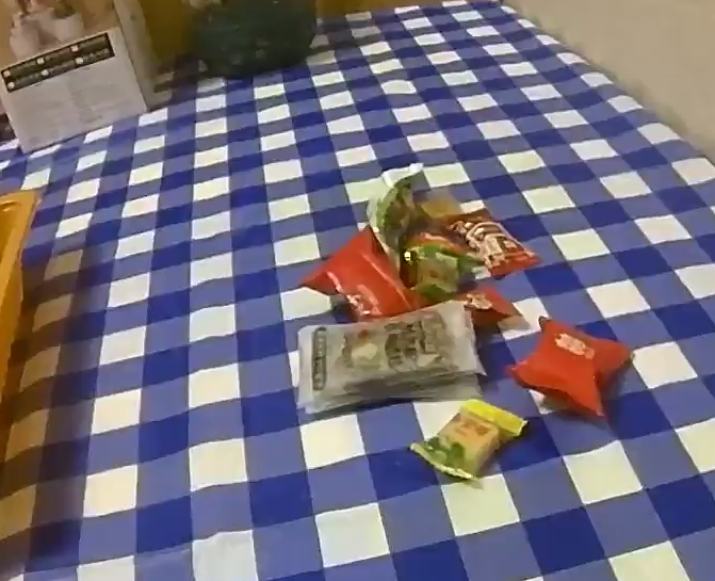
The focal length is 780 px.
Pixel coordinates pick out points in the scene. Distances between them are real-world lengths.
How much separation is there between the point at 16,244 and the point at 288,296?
0.168 metres

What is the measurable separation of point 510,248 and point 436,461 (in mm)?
163

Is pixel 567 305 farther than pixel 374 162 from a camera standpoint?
No

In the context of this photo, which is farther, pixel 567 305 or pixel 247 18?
pixel 247 18

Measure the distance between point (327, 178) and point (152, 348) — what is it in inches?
7.51

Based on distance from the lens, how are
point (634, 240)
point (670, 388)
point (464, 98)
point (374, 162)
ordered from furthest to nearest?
point (464, 98) > point (374, 162) > point (634, 240) > point (670, 388)

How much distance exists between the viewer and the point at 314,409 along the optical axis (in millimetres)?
374

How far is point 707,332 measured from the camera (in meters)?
0.382

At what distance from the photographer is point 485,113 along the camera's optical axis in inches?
24.31

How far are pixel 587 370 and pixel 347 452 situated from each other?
114 millimetres

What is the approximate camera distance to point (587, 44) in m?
0.685

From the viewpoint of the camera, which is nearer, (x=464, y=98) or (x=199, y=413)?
(x=199, y=413)

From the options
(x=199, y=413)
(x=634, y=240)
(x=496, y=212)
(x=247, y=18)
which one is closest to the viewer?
(x=199, y=413)

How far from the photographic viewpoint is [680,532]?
0.289 meters

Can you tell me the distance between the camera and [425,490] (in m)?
0.329

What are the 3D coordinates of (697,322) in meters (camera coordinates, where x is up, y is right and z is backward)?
(-0.013, 0.176, -0.389)

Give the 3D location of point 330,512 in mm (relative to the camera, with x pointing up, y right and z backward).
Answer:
(-93, -12, -328)

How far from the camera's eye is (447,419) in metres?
0.361

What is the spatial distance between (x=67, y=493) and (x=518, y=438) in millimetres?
216

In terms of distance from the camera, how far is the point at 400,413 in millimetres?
370

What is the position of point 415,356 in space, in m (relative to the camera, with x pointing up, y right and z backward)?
(-0.030, 0.027, -0.368)

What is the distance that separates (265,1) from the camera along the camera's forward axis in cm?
71.8

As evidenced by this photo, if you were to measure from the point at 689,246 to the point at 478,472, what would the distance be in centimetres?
21.0
